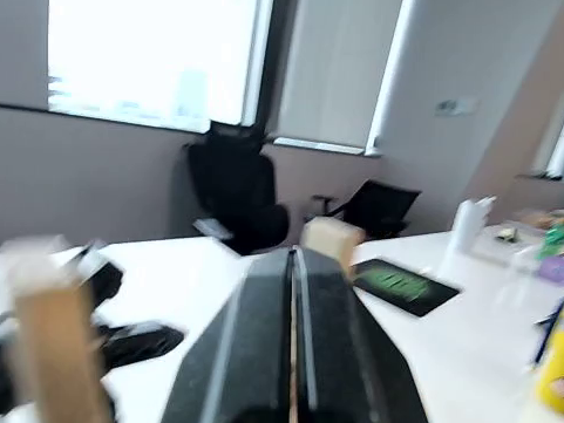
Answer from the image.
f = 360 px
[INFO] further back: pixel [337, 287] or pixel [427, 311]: pixel [427, 311]
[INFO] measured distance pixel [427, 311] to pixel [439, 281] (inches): 9.1
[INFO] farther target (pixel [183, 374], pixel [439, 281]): pixel [439, 281]
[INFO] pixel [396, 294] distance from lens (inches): 32.3
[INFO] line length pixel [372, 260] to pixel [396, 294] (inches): 9.3
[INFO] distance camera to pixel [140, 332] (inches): 11.5
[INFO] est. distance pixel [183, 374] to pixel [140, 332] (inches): 10.4
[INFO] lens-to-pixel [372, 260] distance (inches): 41.4
